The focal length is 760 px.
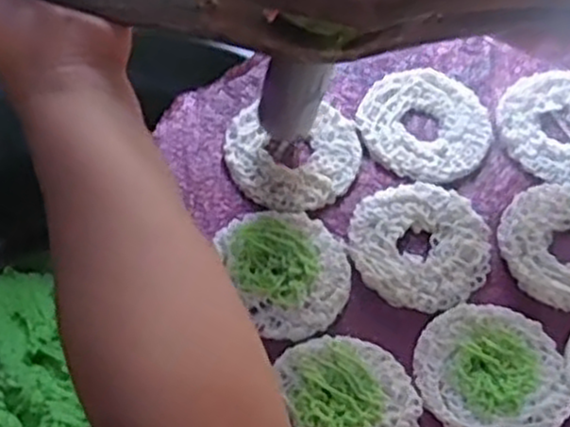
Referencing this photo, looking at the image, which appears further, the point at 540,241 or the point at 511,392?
the point at 540,241

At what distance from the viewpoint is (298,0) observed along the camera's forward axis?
13.75 inches

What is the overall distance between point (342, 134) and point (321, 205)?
5.0cm

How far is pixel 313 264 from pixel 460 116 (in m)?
0.14

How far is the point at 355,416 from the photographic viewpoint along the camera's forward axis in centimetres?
37.6

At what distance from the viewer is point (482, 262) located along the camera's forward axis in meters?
0.44

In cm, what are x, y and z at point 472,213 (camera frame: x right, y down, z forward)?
(10.9, 0.2, 44.9)

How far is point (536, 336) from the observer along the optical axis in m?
0.41

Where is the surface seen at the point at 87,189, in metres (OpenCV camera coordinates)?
(-0.078, -0.009, 0.300)

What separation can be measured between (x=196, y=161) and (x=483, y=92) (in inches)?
7.51

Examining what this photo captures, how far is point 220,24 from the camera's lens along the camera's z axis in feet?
1.18

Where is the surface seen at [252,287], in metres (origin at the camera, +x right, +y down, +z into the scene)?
(-0.018, 0.042, 0.415)

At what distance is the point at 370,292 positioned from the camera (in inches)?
16.76

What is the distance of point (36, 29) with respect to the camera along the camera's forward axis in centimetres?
33.3

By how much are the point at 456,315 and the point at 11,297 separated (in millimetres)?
332

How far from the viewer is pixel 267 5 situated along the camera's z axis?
1.151ft

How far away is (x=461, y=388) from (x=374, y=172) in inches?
5.75

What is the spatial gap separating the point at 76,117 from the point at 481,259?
0.785ft

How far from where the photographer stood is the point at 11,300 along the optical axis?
55.5 centimetres
